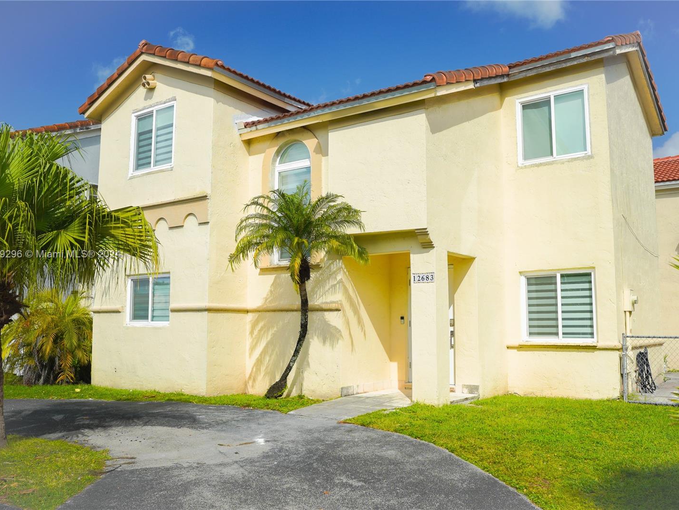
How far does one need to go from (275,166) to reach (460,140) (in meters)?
4.19

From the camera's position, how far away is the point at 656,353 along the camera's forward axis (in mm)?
14660

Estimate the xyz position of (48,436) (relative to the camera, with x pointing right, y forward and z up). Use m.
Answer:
(-4.28, 9.26, -2.67)

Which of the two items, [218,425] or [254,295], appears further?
[254,295]

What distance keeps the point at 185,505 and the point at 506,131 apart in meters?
10.3

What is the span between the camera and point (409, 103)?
11.3 m

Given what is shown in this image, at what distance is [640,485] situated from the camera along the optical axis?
6477mm

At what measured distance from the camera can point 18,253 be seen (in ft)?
25.5

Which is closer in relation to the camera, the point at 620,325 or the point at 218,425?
the point at 218,425

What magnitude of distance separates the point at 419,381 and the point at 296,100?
26.5 feet

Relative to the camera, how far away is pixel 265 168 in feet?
45.6

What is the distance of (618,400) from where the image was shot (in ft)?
37.6

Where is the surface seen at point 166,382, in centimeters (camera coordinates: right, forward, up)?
(-379, 1370, -280)

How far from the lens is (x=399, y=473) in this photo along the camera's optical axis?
23.3 ft

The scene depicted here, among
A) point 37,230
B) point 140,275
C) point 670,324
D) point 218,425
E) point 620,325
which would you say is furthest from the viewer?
point 670,324

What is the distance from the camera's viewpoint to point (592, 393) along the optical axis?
1188cm

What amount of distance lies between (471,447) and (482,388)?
13.5 ft

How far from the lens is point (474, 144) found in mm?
12556

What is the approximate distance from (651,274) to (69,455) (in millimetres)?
13477

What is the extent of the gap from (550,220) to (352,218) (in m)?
4.27

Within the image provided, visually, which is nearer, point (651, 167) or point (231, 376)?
point (231, 376)

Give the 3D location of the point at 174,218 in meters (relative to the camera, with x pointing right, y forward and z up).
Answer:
(-3.69, 13.98, 0.82)

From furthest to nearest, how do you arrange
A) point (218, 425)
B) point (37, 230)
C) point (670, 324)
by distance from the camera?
point (670, 324)
point (218, 425)
point (37, 230)
